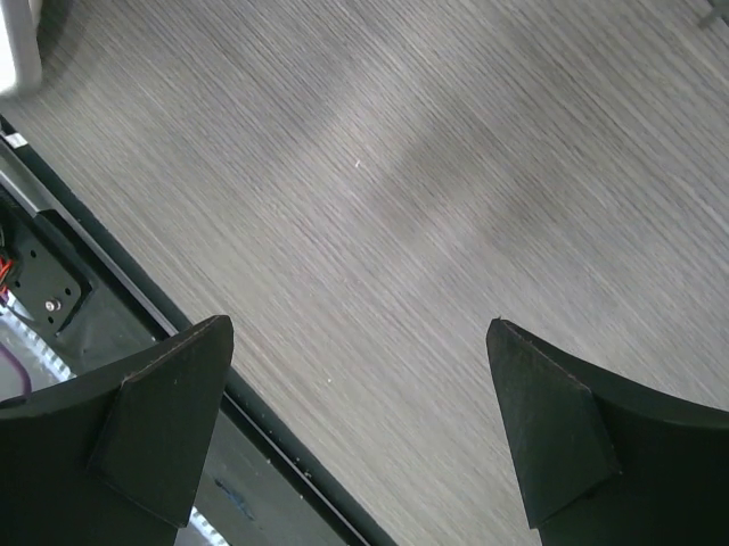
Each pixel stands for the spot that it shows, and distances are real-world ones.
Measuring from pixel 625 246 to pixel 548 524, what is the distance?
158 mm

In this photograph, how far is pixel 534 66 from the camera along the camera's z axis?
20.3 cm

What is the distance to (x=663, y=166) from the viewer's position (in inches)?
7.81

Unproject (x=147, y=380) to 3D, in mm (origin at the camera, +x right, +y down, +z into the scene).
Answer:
(-45, 22, 92)

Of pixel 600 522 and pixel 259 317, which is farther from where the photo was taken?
pixel 259 317

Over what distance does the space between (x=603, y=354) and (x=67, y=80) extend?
371 millimetres

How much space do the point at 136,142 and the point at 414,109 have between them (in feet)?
0.61

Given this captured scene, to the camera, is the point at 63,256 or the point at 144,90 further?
the point at 63,256

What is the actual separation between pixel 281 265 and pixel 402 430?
0.13m

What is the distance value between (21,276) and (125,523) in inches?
14.36

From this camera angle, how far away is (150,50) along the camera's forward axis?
0.872ft

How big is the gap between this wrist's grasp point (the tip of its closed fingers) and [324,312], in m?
0.14

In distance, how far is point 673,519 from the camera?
6.3 centimetres

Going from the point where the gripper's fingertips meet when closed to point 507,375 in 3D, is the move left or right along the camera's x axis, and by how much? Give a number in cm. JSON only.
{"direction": "right", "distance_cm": 4.4}

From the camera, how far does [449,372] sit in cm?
26.8

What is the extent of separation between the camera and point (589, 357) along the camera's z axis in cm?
23.7

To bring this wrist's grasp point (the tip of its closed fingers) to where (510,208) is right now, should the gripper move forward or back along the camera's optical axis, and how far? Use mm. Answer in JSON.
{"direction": "forward", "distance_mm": 77}

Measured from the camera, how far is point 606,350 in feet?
0.76

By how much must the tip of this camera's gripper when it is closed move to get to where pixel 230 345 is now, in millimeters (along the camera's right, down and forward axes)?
(-43, 6, 0)

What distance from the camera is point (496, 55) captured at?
0.21 meters

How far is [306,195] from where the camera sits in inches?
10.30

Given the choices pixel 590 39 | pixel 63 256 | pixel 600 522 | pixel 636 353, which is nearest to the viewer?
pixel 600 522

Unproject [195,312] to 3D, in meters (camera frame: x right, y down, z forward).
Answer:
(-0.123, 0.029, 0.320)

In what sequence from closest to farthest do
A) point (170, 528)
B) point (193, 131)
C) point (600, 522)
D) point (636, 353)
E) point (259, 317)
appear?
point (600, 522), point (170, 528), point (636, 353), point (193, 131), point (259, 317)

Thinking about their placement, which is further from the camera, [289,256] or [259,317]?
[259,317]

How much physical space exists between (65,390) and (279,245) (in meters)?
0.20

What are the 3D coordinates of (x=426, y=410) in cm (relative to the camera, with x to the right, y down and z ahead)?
(3.8, 8.7, 28.2)
